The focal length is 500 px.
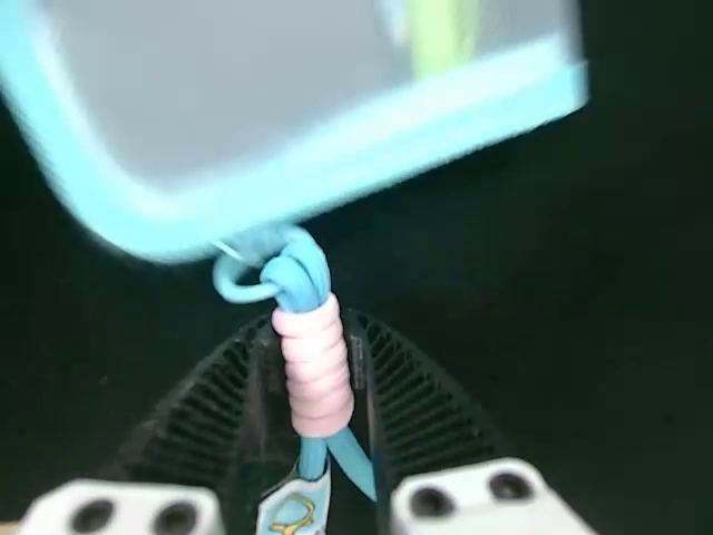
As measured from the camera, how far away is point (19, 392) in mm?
158

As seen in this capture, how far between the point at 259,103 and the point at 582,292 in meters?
0.123

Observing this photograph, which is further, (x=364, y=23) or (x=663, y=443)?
(x=663, y=443)

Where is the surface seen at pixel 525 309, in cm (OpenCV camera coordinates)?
(6.0, 1.7, 17.3)

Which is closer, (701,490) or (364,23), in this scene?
(364,23)

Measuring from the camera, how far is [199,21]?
0.137 m

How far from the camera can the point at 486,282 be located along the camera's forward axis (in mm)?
169

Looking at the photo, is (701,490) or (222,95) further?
(701,490)

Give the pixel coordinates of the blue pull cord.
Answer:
(298, 279)

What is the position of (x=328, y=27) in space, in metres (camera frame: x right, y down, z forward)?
(-0.006, -0.065, 0.141)

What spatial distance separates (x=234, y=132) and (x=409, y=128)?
5.1 cm

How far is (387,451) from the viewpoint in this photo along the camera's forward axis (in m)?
0.093

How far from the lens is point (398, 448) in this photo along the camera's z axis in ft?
0.306

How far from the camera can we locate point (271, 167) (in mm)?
147

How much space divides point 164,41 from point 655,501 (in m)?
0.244

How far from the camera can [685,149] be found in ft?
0.546

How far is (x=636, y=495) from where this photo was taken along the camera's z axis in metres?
0.201

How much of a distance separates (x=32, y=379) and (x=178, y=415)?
0.300 ft
